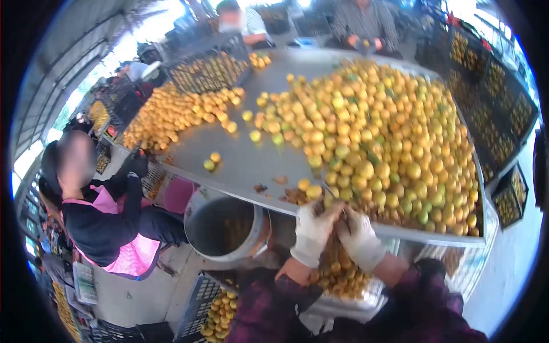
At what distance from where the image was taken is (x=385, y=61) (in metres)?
0.81

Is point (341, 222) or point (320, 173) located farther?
point (320, 173)

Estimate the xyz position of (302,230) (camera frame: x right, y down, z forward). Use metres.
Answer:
(0.039, 0.110, 0.295)

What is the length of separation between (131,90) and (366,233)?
122.10 inches

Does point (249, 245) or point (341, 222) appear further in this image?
point (249, 245)

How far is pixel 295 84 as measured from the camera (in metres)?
0.81

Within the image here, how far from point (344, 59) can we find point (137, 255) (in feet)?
4.96

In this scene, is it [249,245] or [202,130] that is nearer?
[249,245]

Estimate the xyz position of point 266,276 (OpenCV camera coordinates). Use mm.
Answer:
(-29, 218, 306)

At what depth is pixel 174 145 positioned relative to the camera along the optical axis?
812mm

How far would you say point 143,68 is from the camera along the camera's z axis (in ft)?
6.36

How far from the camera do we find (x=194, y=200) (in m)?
0.64

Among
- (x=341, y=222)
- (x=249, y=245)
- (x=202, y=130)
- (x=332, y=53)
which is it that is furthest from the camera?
(x=332, y=53)

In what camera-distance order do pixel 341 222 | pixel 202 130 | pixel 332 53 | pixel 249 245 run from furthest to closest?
pixel 332 53 → pixel 202 130 → pixel 249 245 → pixel 341 222

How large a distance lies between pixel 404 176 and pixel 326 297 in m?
0.50

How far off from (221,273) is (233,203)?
1.124 feet

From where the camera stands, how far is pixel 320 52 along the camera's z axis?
3.384ft

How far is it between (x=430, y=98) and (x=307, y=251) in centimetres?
72.7

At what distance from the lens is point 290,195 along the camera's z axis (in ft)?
1.70

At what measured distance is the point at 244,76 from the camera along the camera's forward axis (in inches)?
39.35

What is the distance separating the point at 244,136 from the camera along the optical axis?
0.76 metres

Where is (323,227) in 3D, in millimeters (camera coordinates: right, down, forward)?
(71, 96, 270)

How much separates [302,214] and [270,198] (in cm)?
23.1
